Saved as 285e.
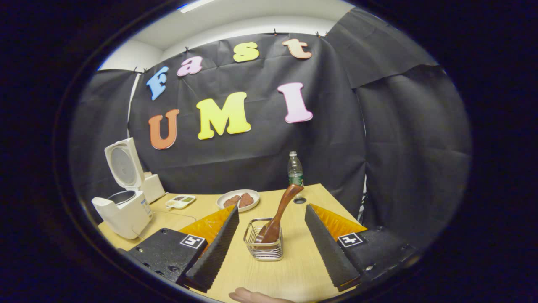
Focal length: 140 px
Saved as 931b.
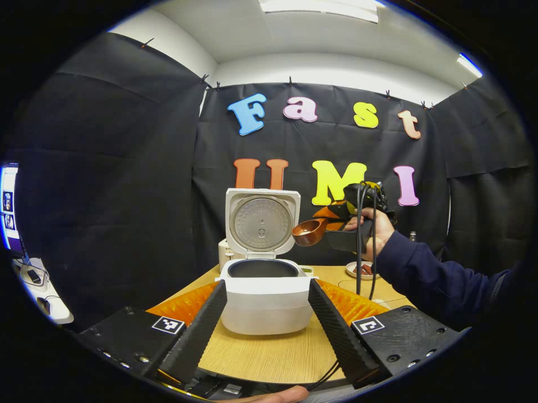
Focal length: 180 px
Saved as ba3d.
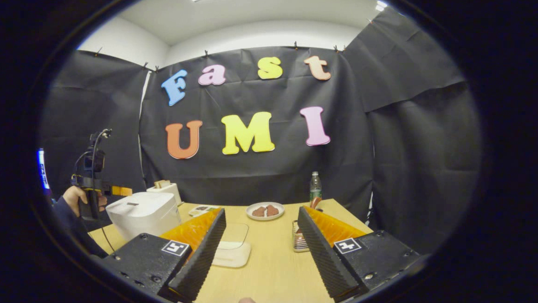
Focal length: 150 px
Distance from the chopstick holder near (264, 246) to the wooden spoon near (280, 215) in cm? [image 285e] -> 9 centimetres
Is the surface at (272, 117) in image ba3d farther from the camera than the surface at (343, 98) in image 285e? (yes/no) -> yes
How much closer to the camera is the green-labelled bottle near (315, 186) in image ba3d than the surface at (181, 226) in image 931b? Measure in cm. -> 20 centimetres
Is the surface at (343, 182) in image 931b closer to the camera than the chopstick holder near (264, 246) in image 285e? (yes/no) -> no
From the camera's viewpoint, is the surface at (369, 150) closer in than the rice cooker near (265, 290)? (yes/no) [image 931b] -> no
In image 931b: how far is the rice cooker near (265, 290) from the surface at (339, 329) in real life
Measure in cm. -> 24 centimetres
